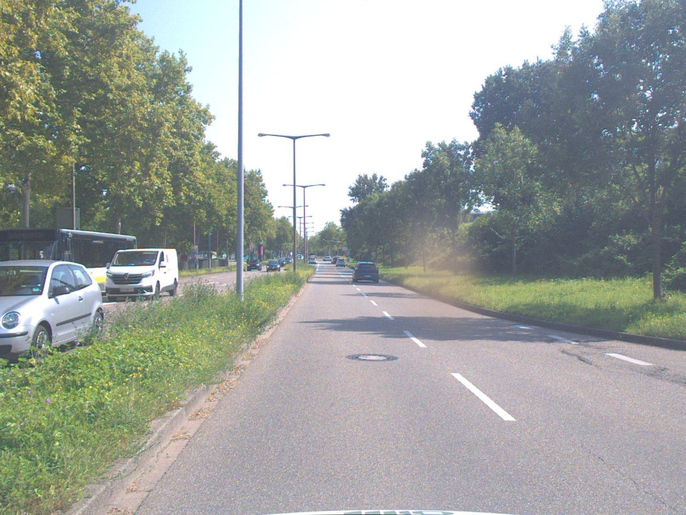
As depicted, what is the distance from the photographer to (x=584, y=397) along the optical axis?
7934 millimetres

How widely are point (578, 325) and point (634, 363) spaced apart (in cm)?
535

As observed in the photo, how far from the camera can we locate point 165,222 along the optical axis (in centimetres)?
6577

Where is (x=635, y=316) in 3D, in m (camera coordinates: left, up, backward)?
(-6.54, -1.25, -15.33)

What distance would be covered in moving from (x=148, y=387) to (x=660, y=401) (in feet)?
18.4

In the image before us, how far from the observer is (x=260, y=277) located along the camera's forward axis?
91.7 ft

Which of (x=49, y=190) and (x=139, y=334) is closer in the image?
(x=139, y=334)

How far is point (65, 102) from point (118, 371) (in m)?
28.4

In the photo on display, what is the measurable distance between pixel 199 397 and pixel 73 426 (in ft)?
6.27

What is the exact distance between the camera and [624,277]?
2678 cm

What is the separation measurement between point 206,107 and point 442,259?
1157 inches

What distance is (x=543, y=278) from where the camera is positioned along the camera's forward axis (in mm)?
31137

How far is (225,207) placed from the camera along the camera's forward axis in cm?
6445

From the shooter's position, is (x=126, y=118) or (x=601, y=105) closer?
(x=601, y=105)

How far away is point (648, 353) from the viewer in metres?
12.0

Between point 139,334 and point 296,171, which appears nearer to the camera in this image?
point 139,334

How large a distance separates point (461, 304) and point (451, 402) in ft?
57.7

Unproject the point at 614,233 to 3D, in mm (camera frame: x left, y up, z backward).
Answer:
(-12557, 1073, -31680)

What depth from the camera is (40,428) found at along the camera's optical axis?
15.4 ft

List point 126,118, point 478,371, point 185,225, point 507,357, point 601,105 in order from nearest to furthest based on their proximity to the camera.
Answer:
1. point 478,371
2. point 507,357
3. point 601,105
4. point 126,118
5. point 185,225

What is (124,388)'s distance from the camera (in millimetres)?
6354

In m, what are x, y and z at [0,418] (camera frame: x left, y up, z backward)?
(2.54, -1.14, -5.21)

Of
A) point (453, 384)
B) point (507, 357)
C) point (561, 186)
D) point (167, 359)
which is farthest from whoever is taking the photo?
point (561, 186)
